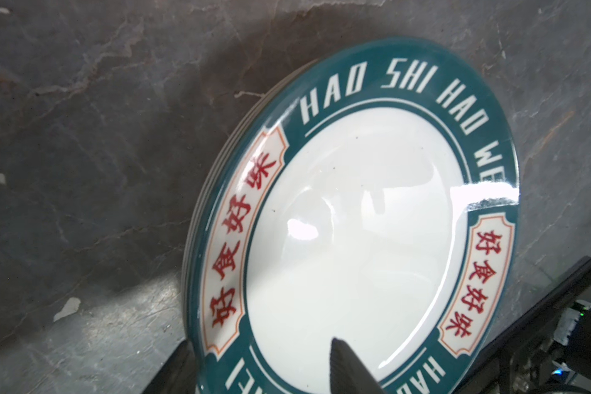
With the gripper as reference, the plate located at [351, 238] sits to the right.
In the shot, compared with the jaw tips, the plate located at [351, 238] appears higher.
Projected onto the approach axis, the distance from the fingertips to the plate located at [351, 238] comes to 6 cm.
